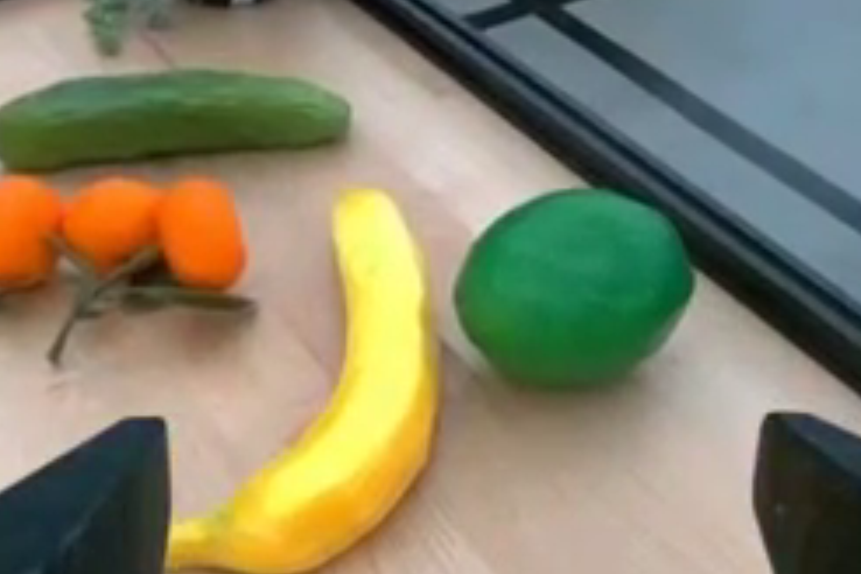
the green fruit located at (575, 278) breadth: 77 mm.
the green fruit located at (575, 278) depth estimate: 377 mm.
